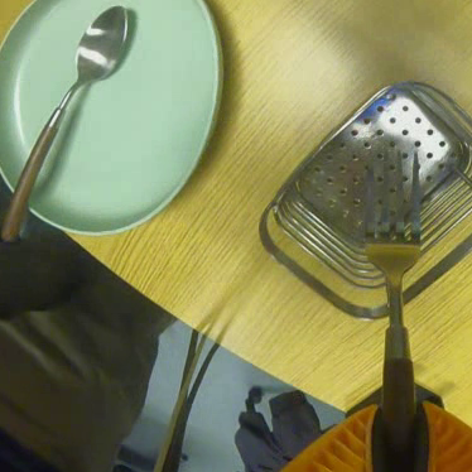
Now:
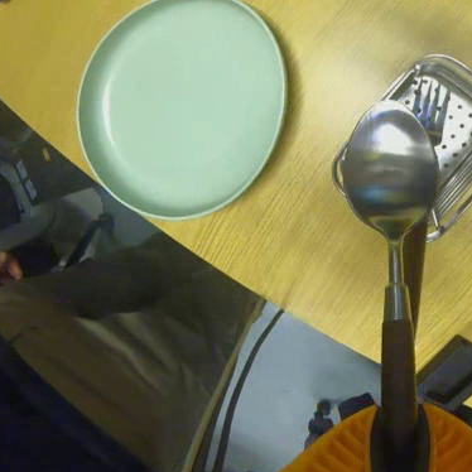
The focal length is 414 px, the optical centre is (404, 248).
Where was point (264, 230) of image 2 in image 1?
[186, 252]
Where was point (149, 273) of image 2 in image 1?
[70, 263]
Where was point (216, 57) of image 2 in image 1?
[145, 40]
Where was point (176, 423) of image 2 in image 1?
[98, 441]
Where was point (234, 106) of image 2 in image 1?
[158, 104]
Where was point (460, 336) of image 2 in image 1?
hidden
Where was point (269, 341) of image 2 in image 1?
hidden
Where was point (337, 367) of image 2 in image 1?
hidden
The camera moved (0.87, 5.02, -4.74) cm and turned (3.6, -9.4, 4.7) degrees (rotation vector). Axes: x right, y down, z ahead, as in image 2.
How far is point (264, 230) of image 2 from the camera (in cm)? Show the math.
In image 1: (186, 252)
Lens distortion: too large to triangulate
Depth by eye ≈ 33.5 cm
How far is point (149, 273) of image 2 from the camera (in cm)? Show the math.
In image 1: (70, 263)
Lens distortion: too large to triangulate
Depth by eye ≈ 60.4 cm
